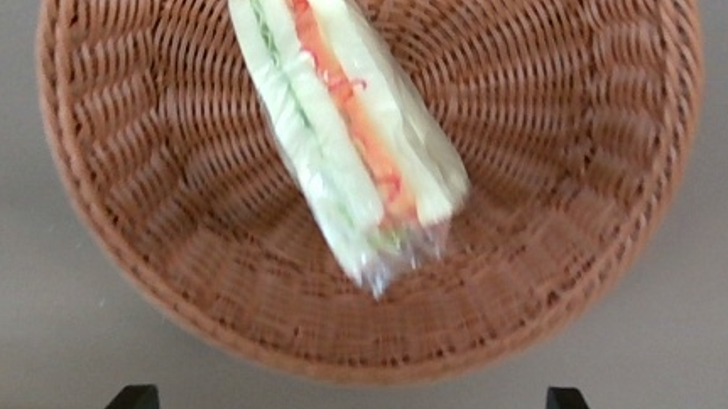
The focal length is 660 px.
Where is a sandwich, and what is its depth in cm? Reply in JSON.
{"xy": [377, 169], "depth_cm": 23.9}
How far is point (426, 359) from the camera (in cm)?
34.2
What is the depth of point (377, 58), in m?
0.254
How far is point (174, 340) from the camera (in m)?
0.395
